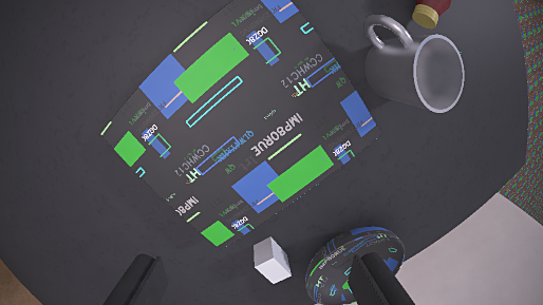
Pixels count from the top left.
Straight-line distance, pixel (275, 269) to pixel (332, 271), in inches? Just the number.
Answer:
4.7
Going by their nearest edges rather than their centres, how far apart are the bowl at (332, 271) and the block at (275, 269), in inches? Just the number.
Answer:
0.9
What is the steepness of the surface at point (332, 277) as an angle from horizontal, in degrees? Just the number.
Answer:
27
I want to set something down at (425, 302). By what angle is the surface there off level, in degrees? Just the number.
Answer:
90
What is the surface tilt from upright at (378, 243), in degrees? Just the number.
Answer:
62
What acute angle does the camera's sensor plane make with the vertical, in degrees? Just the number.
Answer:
70
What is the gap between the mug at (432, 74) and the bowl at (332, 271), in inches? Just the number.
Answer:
6.2
